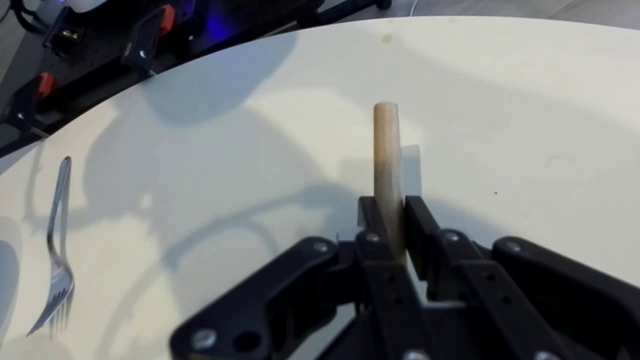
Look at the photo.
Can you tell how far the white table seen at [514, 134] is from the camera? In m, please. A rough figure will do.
Roughly 0.20 m from the viewpoint.
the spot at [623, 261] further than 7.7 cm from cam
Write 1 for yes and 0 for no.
1
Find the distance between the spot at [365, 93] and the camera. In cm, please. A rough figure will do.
Roughly 25 cm from the viewpoint.
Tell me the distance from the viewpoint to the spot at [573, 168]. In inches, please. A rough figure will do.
About 7 in from the camera.
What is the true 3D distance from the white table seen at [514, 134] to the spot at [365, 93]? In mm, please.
The distance is about 98 mm.
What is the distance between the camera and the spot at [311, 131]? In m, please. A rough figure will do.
The camera is 0.26 m from the spot at [311, 131].
